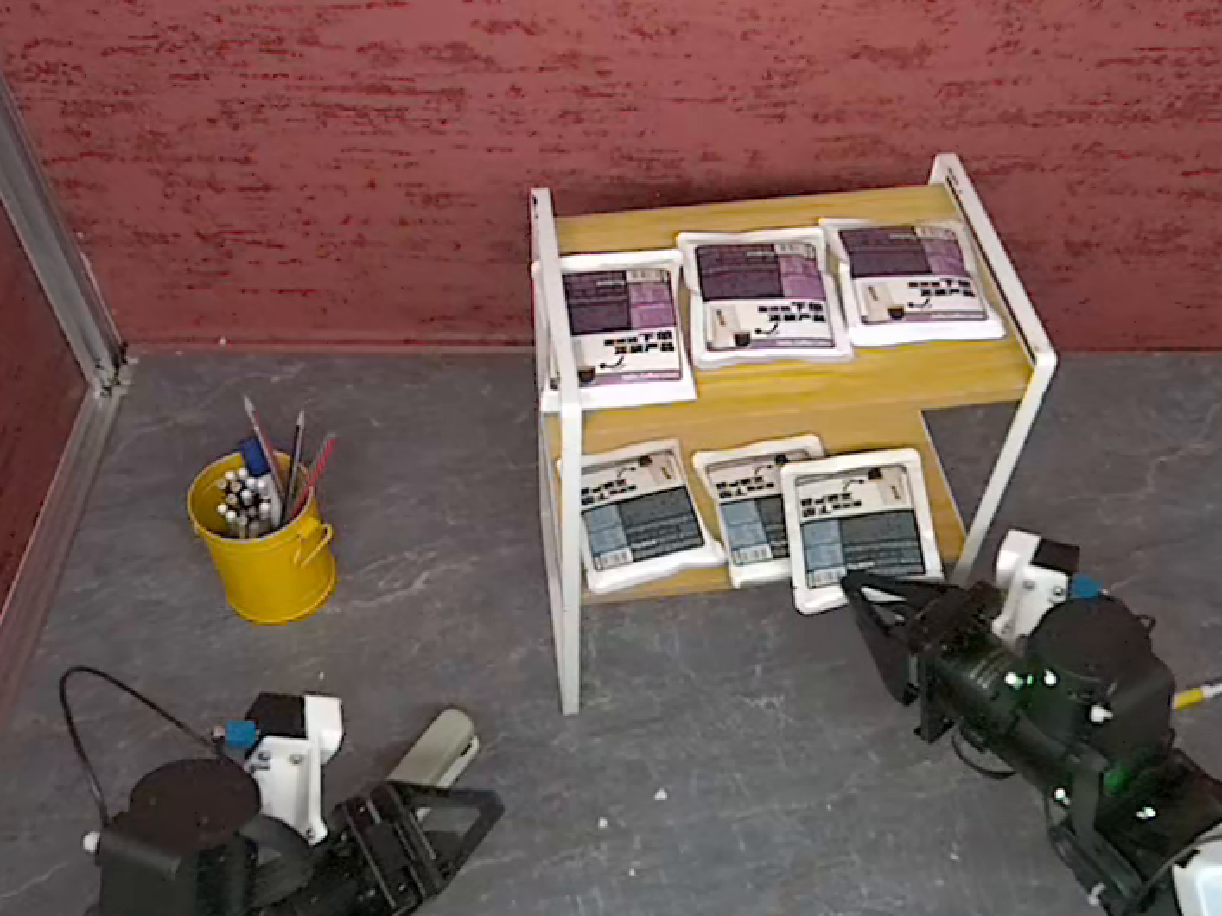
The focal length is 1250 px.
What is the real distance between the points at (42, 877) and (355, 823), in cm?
39.5
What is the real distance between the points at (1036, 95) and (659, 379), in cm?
50.8
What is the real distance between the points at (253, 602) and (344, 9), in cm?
48.4
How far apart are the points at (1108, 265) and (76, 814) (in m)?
1.009
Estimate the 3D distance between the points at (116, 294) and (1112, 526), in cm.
96.3
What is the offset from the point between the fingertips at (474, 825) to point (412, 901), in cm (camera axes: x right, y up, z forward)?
-1.8, -1.0, -10.1
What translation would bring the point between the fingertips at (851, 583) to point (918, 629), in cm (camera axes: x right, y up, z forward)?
2.3, -1.8, -10.2
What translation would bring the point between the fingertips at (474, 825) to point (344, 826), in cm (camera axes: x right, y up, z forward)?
-5.5, 2.4, -9.0
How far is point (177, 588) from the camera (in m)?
1.055
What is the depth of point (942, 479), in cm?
92.9
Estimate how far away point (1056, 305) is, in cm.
123.6
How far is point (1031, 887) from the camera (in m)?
0.902
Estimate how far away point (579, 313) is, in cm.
77.2
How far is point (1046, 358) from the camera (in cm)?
73.9
